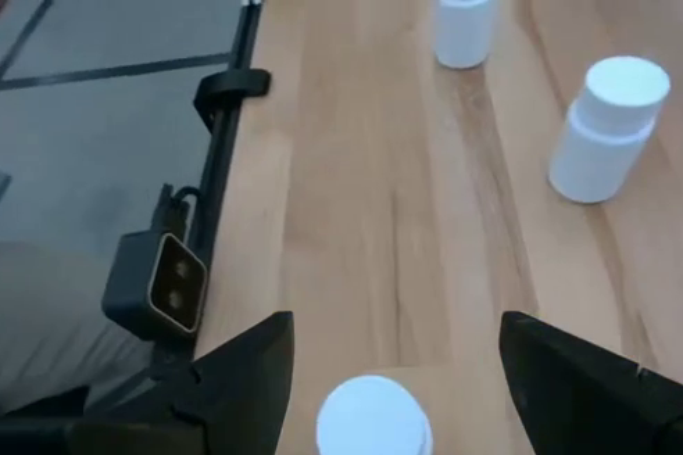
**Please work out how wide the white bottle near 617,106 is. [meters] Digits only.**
0.041

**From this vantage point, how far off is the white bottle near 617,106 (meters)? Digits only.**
0.207

